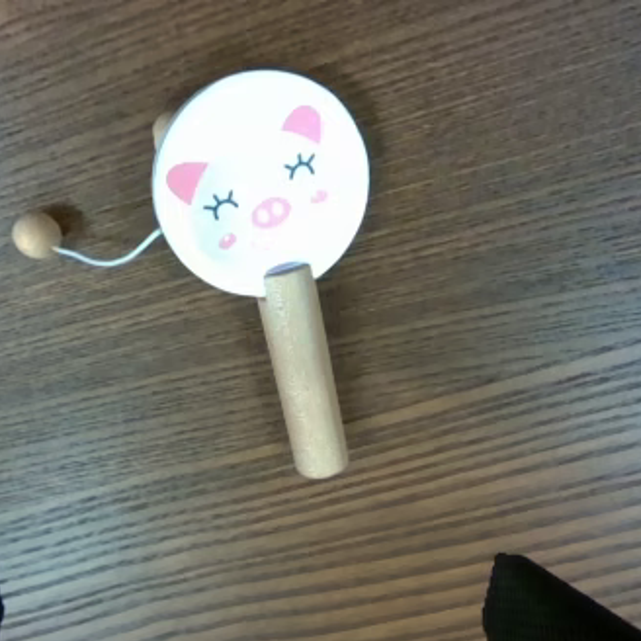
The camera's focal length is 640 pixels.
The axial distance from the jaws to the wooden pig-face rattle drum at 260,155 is 0.07 meters.
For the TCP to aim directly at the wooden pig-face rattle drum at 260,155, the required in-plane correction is 0.00 meters right and 0.05 meters up.
